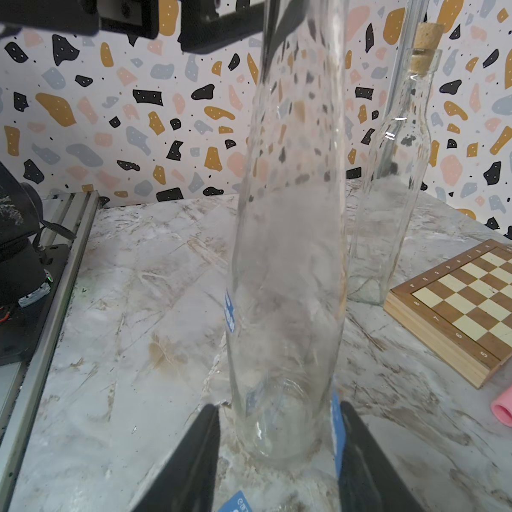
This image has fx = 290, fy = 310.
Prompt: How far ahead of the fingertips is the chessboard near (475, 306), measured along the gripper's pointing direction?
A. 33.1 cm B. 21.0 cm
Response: B

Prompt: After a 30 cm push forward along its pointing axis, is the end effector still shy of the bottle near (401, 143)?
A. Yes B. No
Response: B

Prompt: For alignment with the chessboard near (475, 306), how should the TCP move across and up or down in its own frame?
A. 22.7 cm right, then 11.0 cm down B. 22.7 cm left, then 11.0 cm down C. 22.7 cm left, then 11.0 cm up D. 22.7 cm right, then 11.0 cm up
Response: A

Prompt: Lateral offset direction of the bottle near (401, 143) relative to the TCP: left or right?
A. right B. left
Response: A

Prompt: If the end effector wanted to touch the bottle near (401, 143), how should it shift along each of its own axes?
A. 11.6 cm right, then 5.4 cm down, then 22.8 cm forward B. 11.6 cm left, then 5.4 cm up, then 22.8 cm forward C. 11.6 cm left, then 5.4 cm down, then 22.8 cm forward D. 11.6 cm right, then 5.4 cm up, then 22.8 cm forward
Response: D

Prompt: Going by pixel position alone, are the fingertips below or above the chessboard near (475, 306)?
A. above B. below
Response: B

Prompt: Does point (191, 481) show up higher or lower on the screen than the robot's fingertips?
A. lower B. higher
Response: A

